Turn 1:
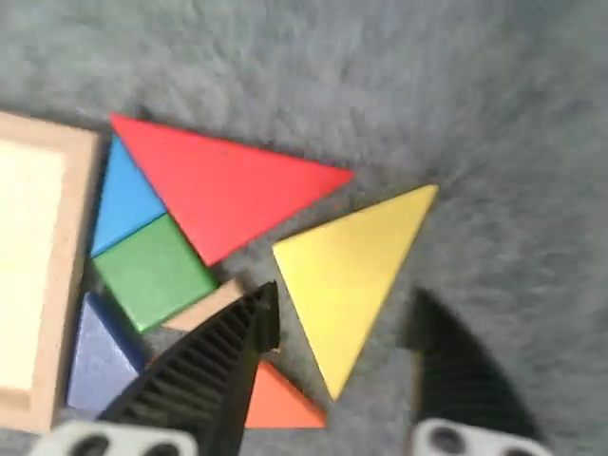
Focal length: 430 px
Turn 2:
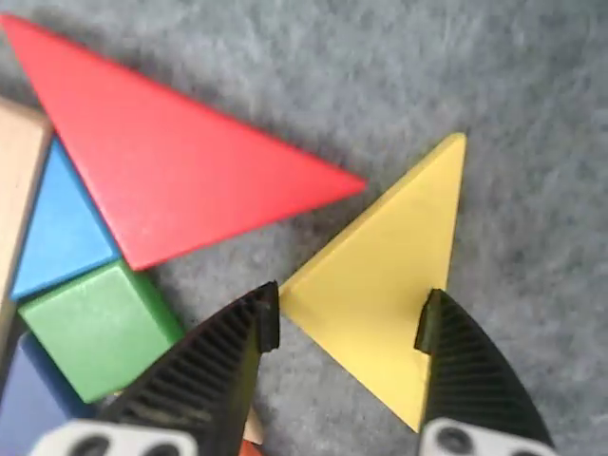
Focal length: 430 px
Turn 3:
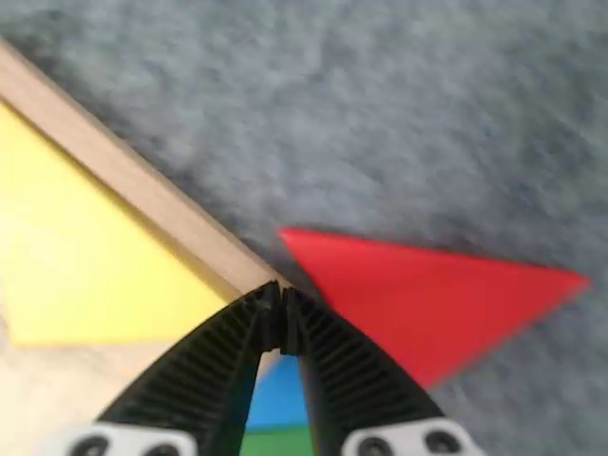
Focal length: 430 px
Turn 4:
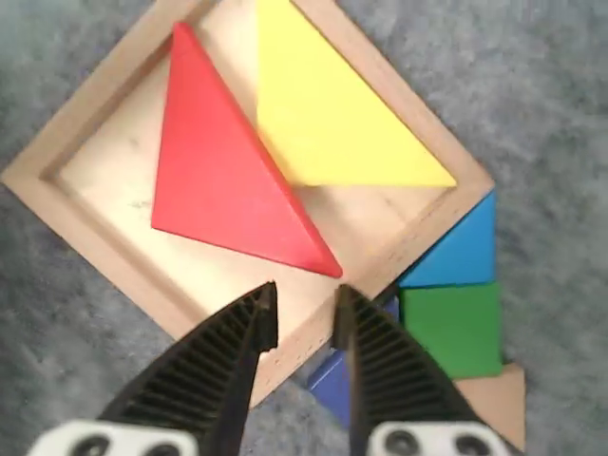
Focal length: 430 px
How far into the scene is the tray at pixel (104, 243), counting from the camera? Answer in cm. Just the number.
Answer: 15.2
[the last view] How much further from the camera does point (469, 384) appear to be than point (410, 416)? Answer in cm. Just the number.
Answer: 8.3
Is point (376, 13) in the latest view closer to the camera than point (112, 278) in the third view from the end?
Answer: Nope
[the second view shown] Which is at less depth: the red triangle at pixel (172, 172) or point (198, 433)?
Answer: point (198, 433)
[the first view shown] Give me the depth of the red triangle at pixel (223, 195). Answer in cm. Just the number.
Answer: 17.0
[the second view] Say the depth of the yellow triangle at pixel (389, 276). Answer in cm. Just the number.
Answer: 12.2
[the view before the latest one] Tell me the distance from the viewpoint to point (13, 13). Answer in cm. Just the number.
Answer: 11.7
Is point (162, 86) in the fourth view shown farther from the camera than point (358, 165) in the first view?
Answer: Nope
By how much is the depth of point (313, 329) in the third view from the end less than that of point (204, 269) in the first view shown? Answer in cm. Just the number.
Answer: 4.6
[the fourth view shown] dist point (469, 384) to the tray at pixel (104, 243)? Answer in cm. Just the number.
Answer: 14.3
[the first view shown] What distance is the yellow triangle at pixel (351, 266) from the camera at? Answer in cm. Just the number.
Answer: 17.5
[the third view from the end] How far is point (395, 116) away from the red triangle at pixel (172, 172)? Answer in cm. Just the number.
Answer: 6.1
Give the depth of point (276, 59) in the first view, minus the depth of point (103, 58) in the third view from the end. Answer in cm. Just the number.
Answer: 6.4
